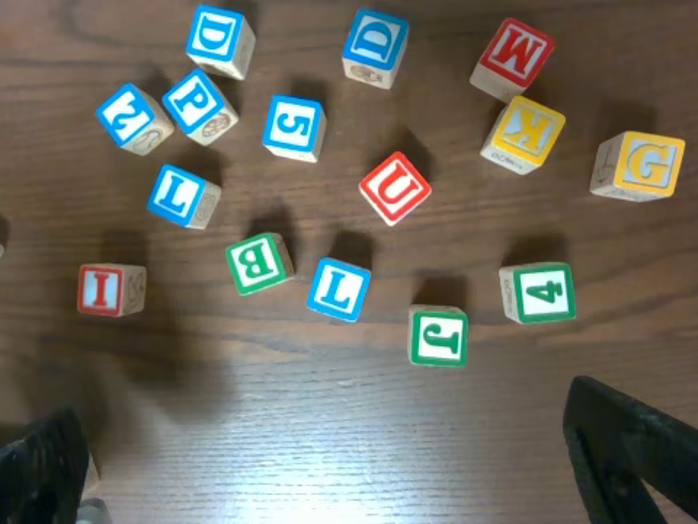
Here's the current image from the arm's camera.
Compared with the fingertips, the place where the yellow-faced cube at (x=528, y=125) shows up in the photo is higher.
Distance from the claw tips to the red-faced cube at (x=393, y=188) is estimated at 7.6 in.
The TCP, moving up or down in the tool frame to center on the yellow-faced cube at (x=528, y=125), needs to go 1.2 in up.
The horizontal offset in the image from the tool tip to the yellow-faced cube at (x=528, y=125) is 4.6 in to the right.
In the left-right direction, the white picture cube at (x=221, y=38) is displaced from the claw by 2.1 in to the left.
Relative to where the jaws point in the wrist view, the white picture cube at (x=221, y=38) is 2.9 in up.
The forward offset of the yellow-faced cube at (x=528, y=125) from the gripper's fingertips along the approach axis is 7.6 in.
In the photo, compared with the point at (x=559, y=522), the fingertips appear higher.
